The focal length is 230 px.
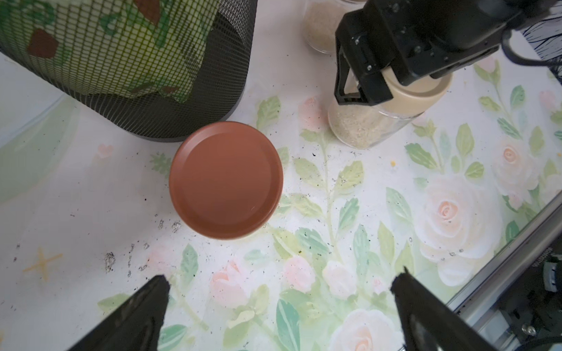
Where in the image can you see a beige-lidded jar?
(383, 107)

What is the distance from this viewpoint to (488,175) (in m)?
0.336

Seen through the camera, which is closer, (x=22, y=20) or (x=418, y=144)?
(x=22, y=20)

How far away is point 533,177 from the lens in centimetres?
35.0

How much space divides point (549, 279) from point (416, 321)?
38.1 centimetres

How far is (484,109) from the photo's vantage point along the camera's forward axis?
0.355 meters

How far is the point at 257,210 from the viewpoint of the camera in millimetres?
166

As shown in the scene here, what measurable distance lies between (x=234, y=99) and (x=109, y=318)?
22.6 cm

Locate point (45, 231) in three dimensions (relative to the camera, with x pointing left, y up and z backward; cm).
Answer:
(24.3, -5.3, -24.7)

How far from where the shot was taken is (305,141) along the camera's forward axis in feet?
0.993

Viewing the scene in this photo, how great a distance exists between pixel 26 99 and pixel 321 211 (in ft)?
1.194

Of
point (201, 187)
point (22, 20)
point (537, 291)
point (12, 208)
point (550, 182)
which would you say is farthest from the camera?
point (550, 182)

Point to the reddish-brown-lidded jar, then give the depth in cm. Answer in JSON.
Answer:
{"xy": [226, 179], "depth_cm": 16.7}

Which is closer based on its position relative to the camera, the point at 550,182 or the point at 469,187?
the point at 469,187

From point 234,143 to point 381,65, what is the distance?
0.122m

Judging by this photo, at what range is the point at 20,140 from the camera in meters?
0.257

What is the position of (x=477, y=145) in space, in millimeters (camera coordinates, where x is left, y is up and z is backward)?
(-296, 44, -342)

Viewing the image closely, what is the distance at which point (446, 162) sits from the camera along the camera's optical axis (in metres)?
0.328

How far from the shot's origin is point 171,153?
27.6 cm
